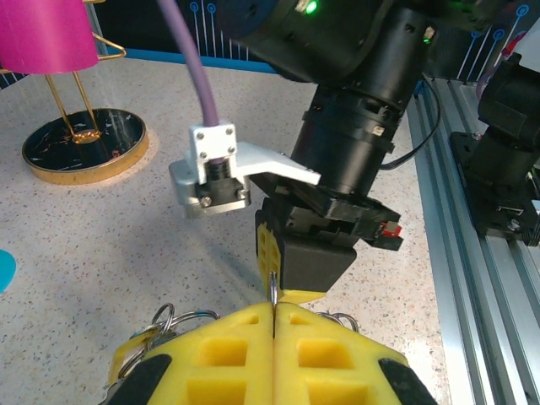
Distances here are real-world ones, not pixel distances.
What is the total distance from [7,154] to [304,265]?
1.504 feet

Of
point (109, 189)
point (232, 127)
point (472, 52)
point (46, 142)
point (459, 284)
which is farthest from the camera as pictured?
point (472, 52)

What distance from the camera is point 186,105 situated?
54.4 cm

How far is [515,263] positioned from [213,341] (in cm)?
36.7

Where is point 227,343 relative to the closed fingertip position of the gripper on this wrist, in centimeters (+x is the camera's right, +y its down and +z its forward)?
(-1.1, -0.3, -2.0)

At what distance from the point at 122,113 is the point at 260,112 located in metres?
0.209

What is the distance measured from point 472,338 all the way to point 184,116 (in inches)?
18.36

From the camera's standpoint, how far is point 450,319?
11.50 inches

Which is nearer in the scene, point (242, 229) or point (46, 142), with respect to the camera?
point (242, 229)

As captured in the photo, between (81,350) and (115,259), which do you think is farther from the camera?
(115,259)

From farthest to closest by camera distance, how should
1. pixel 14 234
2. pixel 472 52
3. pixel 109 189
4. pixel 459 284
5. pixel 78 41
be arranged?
pixel 472 52, pixel 109 189, pixel 14 234, pixel 459 284, pixel 78 41

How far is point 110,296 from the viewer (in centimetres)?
29.6

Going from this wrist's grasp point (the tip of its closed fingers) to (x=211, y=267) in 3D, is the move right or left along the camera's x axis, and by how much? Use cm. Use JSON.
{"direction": "left", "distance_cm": 5.8}

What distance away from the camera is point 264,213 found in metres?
0.224

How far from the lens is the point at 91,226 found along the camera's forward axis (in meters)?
0.355

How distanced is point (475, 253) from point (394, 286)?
0.104 metres

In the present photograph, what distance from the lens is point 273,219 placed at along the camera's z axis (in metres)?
0.208

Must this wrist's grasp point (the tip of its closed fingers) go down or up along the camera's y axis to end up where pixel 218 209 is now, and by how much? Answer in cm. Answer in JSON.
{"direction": "up", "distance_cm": 3.0}

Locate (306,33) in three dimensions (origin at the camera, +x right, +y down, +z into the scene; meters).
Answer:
(0.016, -0.071, 0.138)

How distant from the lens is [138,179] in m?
0.412

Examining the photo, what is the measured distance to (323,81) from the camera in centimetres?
16.8

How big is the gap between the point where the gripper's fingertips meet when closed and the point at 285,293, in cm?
11.9

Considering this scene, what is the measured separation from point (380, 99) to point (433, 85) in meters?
0.529

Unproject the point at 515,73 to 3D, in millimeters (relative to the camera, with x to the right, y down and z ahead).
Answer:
(244, -128, 323)

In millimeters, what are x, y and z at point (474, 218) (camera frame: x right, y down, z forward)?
(231, 19, 367)

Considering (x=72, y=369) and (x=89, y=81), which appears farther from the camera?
(x=89, y=81)

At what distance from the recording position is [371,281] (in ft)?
1.022
